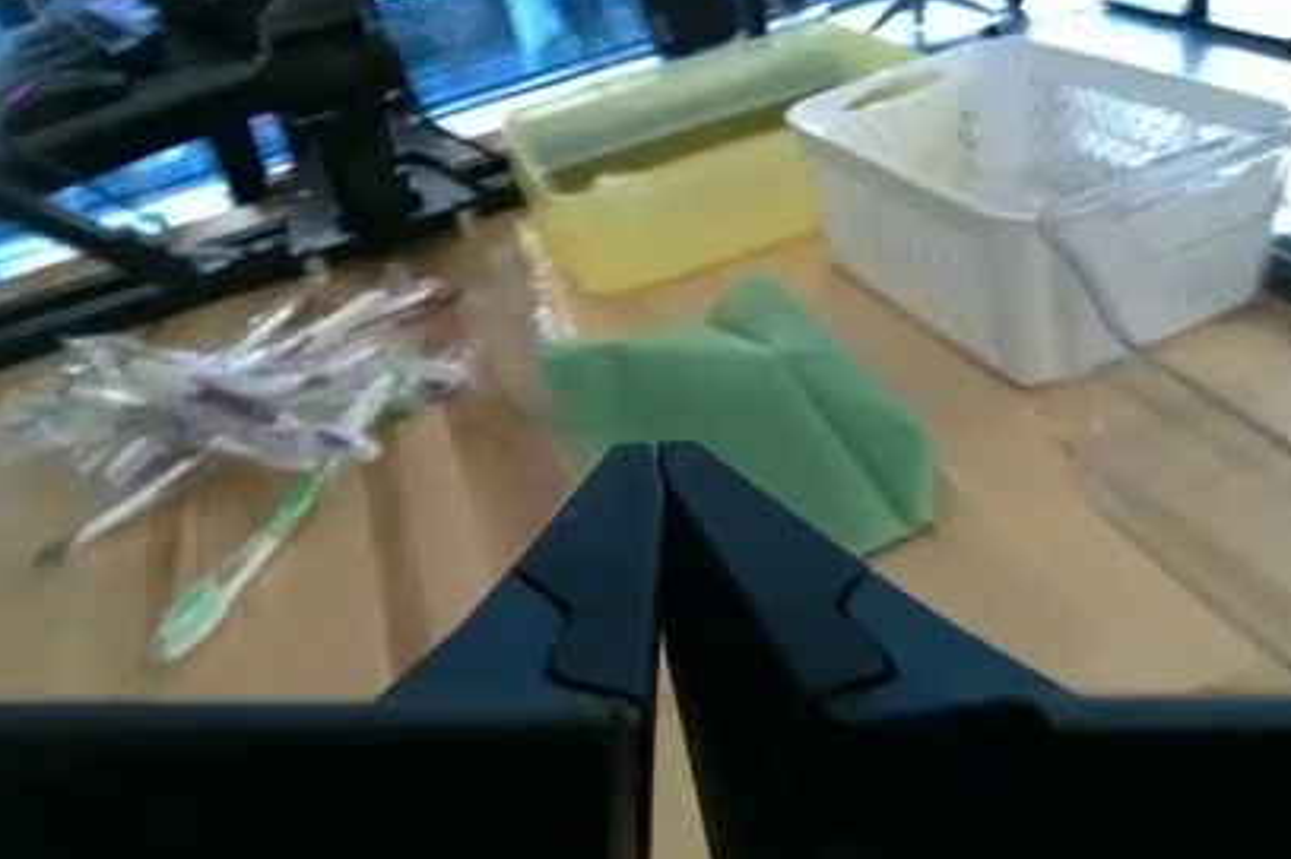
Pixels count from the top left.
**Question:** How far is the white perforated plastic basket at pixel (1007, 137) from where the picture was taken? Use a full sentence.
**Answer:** The white perforated plastic basket at pixel (1007, 137) lies at roughly 57.4 cm from the camera.

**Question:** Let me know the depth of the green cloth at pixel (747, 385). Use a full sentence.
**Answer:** The camera sees the green cloth at pixel (747, 385) at a depth of 43.1 cm.

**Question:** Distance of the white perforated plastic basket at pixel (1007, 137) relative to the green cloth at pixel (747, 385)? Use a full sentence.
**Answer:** A straight line from the green cloth at pixel (747, 385) to the white perforated plastic basket at pixel (1007, 137) would be 25.6 cm long.

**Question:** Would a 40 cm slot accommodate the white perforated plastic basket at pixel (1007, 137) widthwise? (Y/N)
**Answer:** Y

